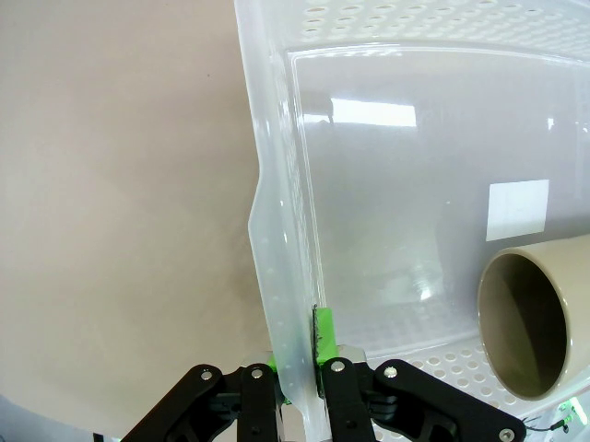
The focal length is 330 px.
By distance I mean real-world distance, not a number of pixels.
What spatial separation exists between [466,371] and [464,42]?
8.25 inches

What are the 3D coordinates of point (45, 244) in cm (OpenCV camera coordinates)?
(-19.0, 1.5, 20.4)

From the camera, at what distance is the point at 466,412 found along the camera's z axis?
0.071m

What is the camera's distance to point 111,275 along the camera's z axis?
0.208m

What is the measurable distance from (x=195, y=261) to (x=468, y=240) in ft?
0.571

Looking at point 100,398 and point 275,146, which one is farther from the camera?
point 100,398

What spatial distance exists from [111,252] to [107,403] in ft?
0.578

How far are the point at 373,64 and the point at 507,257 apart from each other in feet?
0.453

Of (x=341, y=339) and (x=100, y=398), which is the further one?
(x=100, y=398)

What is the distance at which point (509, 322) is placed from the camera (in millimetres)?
186

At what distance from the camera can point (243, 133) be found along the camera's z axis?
0.578 feet

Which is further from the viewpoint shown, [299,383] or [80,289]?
[80,289]

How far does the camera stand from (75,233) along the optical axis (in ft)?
0.655

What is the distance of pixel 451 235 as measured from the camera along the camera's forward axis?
19.3 cm

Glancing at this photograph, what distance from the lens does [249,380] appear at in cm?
9.5

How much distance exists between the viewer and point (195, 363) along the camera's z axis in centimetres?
22.9

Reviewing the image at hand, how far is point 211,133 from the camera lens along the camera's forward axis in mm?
177

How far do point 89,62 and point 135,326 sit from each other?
187mm

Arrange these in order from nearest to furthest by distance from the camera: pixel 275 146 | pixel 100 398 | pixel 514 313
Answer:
pixel 275 146
pixel 514 313
pixel 100 398

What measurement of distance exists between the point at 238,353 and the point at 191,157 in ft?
0.452

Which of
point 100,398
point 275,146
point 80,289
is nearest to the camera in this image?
point 275,146

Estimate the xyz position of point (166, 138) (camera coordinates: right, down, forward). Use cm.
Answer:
(-7.4, -5.0, 17.8)

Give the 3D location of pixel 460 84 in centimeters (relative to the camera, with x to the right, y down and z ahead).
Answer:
(9.3, -7.9, 15.9)
